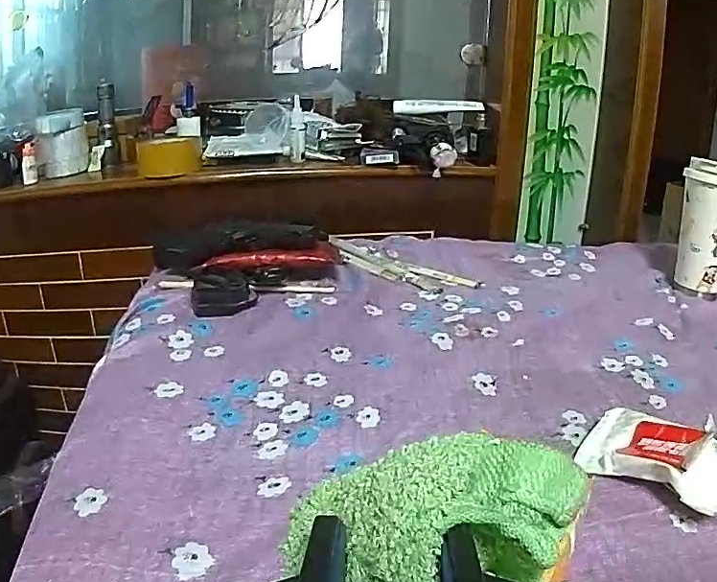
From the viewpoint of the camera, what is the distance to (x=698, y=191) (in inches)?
26.70

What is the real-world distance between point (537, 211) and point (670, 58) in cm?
397.0

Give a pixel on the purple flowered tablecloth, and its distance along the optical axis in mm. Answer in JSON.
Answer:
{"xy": [300, 337], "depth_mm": 545}

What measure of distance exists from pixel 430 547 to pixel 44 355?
1065 mm

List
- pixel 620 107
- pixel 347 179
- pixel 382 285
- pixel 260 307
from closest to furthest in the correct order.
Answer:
pixel 260 307 < pixel 382 285 < pixel 347 179 < pixel 620 107

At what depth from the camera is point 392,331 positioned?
1.852ft

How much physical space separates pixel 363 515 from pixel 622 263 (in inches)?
31.09

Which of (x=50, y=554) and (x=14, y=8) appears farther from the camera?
(x=14, y=8)

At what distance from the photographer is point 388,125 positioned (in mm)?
988

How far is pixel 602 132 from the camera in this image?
1.094m

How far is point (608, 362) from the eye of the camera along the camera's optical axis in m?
0.522

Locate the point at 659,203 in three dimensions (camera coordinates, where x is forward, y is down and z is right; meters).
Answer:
(3.594, -0.647, 2.006)

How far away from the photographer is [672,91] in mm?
4095

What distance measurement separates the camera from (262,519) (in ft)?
1.059

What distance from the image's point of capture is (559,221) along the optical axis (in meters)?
1.179

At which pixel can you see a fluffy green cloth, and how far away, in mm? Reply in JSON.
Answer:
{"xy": [444, 500], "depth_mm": 110}

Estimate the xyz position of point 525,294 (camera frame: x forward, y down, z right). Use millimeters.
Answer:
(669, 2, 194)

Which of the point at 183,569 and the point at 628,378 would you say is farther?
the point at 628,378

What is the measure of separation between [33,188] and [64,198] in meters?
0.069
